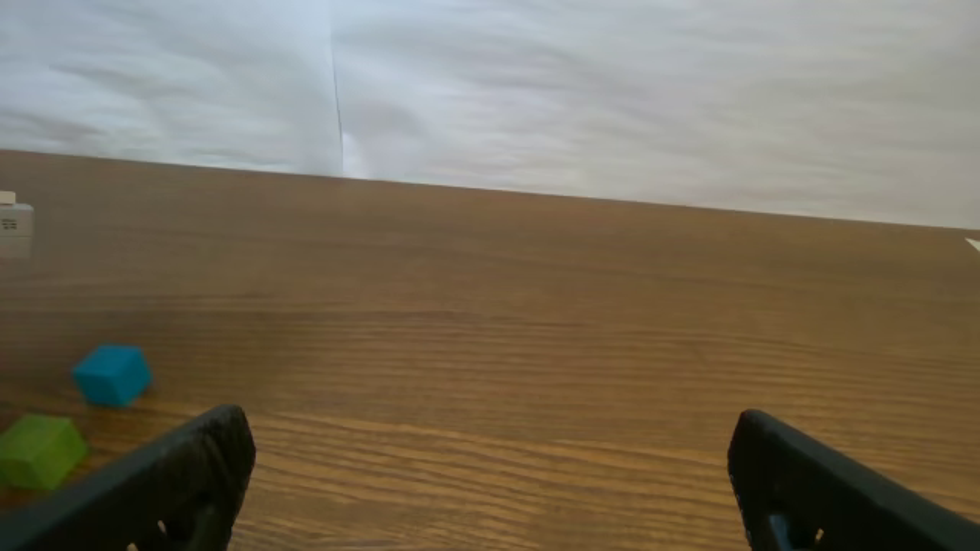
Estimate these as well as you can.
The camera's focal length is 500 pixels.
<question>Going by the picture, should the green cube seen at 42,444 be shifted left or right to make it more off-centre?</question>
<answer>left</answer>
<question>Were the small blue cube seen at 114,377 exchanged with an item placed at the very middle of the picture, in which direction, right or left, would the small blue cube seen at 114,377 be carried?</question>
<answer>right</answer>
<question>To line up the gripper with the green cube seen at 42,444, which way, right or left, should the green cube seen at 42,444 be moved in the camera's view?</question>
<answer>right</answer>
